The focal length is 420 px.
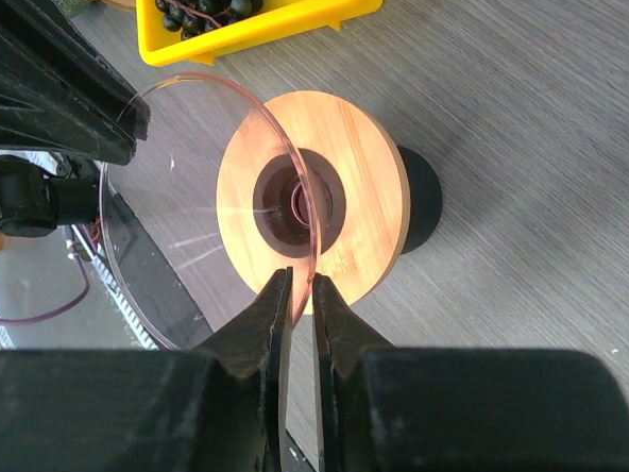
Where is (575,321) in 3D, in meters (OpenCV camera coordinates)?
(0.179, 0.059, 0.286)

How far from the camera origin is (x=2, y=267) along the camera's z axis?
767mm

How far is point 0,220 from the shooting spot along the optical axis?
0.440m

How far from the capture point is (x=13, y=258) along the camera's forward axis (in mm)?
739

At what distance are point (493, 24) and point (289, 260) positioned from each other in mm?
224

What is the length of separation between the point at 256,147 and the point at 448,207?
0.557ft

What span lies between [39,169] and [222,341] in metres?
0.525

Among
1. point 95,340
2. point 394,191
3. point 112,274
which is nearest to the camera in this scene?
point 394,191

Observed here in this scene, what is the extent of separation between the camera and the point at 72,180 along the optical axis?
0.533m

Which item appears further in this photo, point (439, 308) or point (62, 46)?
point (439, 308)

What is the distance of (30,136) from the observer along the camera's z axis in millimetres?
158

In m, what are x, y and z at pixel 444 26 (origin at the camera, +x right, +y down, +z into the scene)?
(0.098, -0.157, 0.309)

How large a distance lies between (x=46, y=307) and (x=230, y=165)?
2.101 ft

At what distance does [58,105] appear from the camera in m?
0.142

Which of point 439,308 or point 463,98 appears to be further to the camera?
point 439,308

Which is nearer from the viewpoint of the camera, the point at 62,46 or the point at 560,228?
the point at 62,46

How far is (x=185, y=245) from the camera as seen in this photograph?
229mm

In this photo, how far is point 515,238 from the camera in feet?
0.983

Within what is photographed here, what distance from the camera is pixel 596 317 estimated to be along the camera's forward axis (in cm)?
27.9

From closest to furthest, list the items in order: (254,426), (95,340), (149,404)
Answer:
(149,404)
(254,426)
(95,340)

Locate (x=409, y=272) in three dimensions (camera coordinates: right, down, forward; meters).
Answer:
(0.079, 0.030, 0.345)

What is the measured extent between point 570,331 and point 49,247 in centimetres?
71.5
